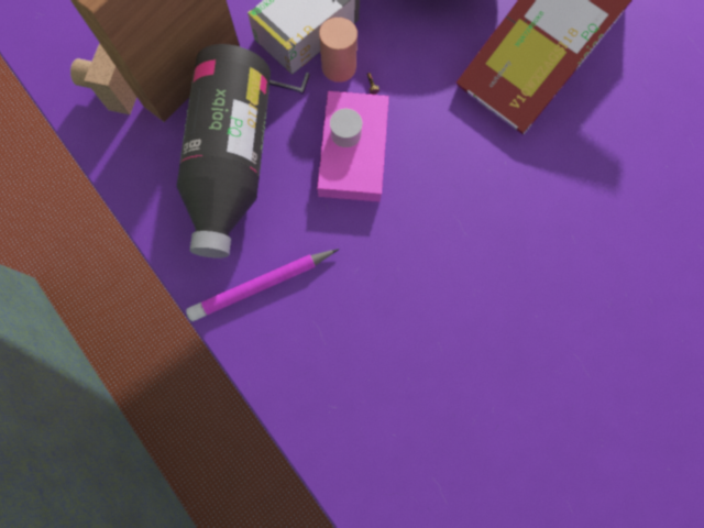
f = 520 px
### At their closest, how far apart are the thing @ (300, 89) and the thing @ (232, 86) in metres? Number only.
0.008

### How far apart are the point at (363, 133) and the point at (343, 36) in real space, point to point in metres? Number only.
0.084

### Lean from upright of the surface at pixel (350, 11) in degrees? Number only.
0

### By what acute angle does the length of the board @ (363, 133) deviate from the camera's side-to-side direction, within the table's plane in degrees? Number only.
85

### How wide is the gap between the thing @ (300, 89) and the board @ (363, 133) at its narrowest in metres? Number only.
0.024

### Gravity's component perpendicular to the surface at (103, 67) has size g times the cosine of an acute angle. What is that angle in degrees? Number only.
0

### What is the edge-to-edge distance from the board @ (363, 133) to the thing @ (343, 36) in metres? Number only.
0.022

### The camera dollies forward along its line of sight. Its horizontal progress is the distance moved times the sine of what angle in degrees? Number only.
15

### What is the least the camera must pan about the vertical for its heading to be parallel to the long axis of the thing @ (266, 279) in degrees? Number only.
62

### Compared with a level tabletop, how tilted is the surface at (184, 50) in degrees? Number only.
90

